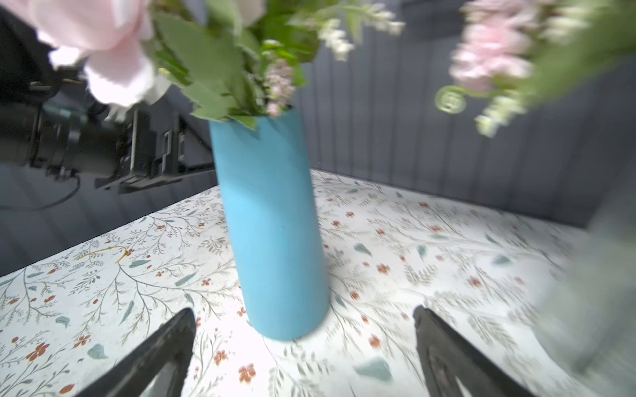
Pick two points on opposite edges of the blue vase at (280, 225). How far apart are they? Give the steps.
Real span ~ 7.9 cm
Edges: (229, 234), (317, 219)
Apparent span = sqrt((317 - 229)**2 + (234 - 219)**2) = 89 px
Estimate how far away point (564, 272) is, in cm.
27.6
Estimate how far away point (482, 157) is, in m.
0.41
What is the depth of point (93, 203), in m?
0.48
